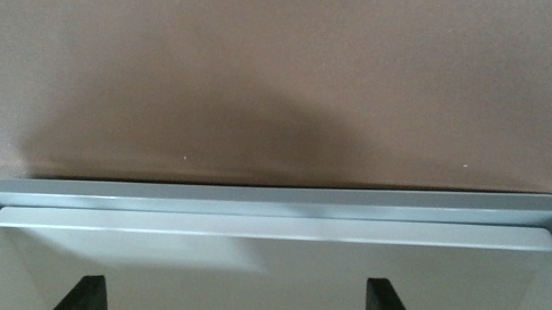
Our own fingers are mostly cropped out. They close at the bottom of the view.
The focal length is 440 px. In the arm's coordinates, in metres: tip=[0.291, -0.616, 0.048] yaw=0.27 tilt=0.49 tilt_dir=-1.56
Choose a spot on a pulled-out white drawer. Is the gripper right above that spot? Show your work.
Pulled-out white drawer: pixel (273, 199)
Where the gripper would land: (248, 247)
Gap right in the picture ≈ 0.009 m
Gap up in the picture ≈ 0.013 m
Picture right, in the arm's axes = (cos(yaw), sin(yaw)) = (cos(0.27), sin(0.27)) = (0.964, 0.267)
Picture up, in the arm's axes = (-sin(yaw), cos(yaw)) = (-0.267, 0.964)
Move = gap right × picture right + gap up × picture up = 0.009 × (0.964, 0.267) + 0.013 × (-0.267, 0.964) = (0.005, 0.015) m
New position = tip + move = (0.291, -0.616) + (0.005, 0.015) = (0.296, -0.601) m
Distance to move = √(0.005² + 0.015²) = 0.016 m
Lined up (within 0.02 m)? 0.016 < 0.02, so yes
